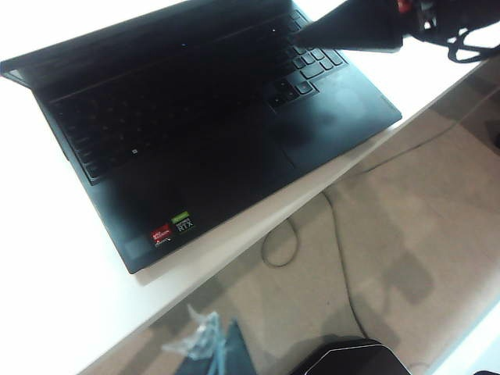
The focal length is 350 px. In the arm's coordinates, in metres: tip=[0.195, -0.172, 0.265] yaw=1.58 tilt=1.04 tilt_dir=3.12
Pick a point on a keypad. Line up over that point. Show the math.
Keypad: pixel (312, 63)
Where the gripper would land: below the picture
Error right in the picture ≈ 0.088 m
Error up in the picture ≈ 0.359 m
Picture right, in the arm's axes = (cos(yaw), sin(yaw)) = (cos(1.58), sin(1.58)) = (-0.009, 1.000)
Picture up, in the arm's axes = (-sin(yaw), cos(yaw)) = (-1.000, -0.009)
Move = error right × picture right + error up × picture up = 0.088 × (-0.009, 1.000) + 0.359 × (-1.000, -0.009) = (-0.360, 0.085) m
Target = tip + move = (0.195, -0.172) + (-0.360, 0.085) = (-0.165, -0.087) m
Distance to move = √((-0.360)² + 0.085²) = 0.370 m
Lined up already (within 0.02 m)? 0.370 ≥ 0.02, so no
